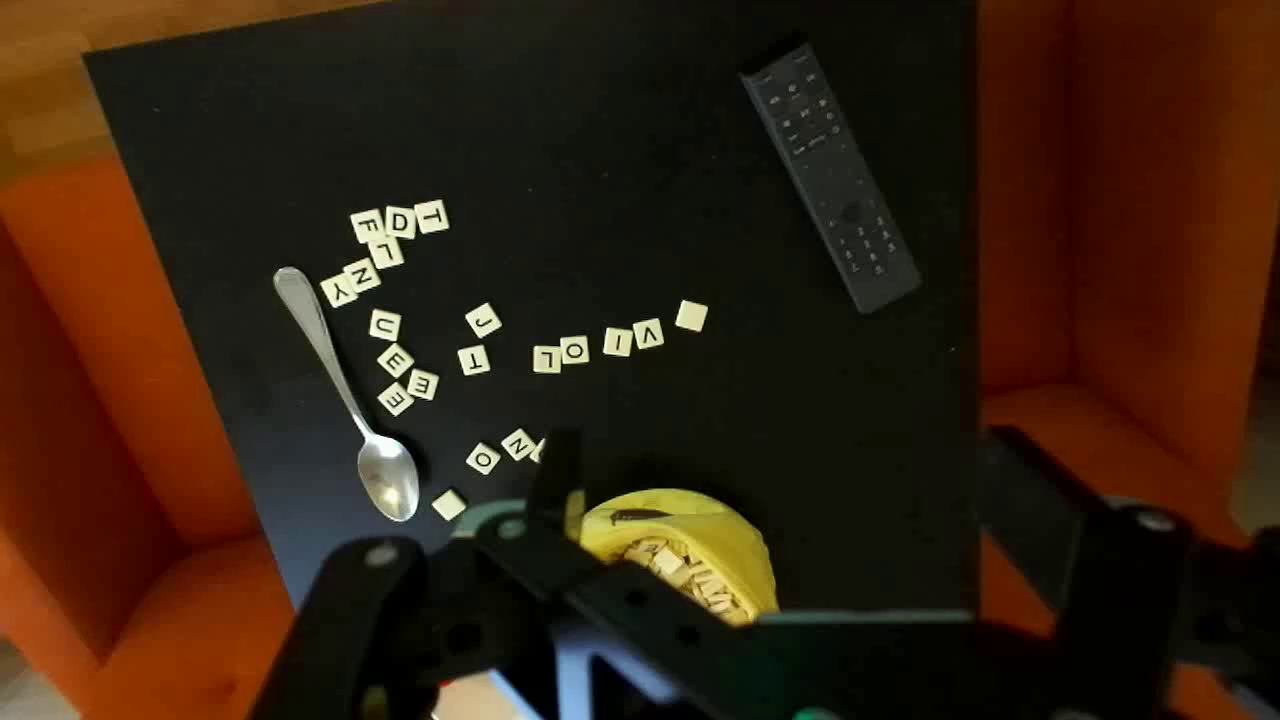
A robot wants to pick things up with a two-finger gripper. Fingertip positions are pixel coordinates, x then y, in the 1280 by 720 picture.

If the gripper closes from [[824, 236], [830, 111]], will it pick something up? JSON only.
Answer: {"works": false, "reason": "too_narrow"}

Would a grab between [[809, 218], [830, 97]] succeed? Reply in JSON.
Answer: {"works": false, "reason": "too_narrow"}

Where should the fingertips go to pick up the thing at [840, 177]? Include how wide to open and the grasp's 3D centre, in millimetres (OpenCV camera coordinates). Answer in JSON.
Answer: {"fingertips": [[786, 209], [877, 157]], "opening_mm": 66, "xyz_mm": [121, -117, 476]}

